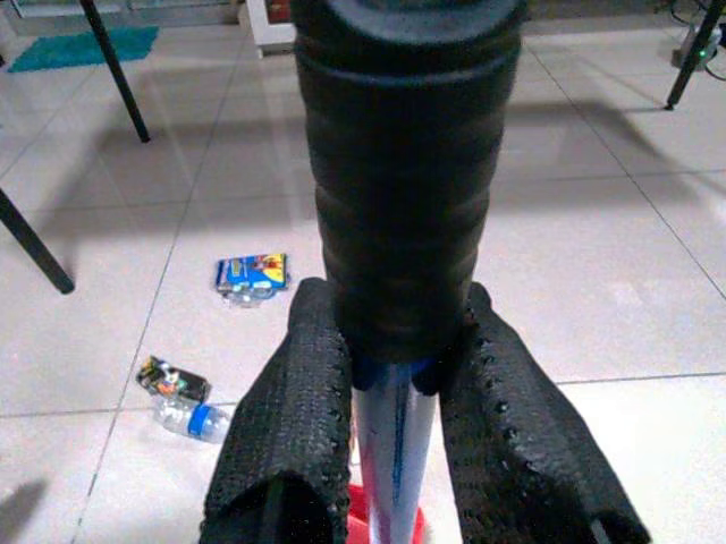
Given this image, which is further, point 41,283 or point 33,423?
point 41,283

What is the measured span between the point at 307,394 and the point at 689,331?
3.178 ft

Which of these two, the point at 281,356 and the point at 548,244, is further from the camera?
the point at 548,244

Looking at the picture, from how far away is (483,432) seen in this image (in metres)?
0.065

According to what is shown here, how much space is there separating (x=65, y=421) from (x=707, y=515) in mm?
975

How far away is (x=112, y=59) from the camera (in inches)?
46.22

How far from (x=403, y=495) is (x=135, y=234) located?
1096mm

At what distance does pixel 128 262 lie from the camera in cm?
100.4

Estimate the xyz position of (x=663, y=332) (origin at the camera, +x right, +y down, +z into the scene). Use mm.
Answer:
(537, 118, 824)

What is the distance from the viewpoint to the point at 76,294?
951 mm

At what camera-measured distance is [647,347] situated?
2.648 ft

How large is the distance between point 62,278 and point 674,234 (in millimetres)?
1272

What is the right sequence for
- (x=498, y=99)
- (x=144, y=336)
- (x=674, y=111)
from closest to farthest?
(x=498, y=99)
(x=144, y=336)
(x=674, y=111)

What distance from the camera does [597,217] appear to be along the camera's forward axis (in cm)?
102.4

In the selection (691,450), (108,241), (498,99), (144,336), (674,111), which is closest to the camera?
(498,99)

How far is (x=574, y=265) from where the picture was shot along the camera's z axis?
0.932 m

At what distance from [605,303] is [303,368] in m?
0.933

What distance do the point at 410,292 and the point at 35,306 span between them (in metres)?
1.098

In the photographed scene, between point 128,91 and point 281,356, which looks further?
point 128,91

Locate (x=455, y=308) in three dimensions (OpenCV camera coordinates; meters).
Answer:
(0.014, 0.006, 0.071)

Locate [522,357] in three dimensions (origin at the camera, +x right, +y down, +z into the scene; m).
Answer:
(0.024, 0.014, 0.071)

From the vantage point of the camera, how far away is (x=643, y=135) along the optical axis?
4.033ft

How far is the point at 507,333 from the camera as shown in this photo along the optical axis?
7.6 cm
